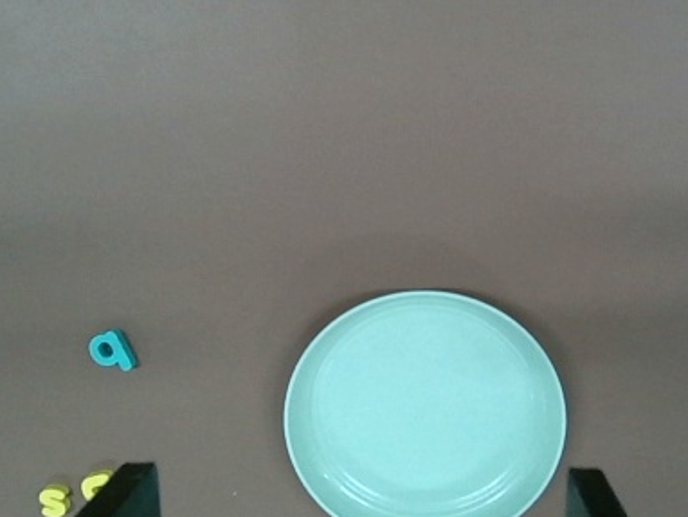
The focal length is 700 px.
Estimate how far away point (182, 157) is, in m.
0.475
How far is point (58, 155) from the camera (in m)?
0.476
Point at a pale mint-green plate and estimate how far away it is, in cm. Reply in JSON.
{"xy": [424, 417], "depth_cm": 50.9}
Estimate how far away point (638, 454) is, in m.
0.515
